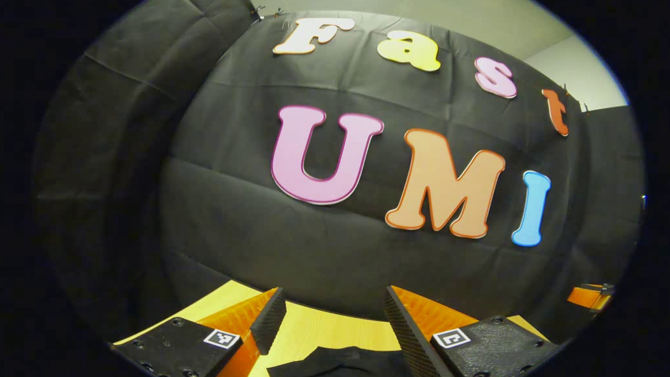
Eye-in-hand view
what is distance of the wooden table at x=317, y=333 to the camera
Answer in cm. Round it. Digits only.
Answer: 36
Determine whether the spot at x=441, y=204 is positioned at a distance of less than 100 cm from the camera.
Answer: yes
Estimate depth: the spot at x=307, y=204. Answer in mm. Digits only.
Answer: 528
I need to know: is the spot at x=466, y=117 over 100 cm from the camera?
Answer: no
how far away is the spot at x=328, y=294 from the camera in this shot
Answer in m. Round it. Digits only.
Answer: 0.49
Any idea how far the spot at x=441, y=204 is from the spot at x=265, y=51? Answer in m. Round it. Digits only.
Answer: 0.87
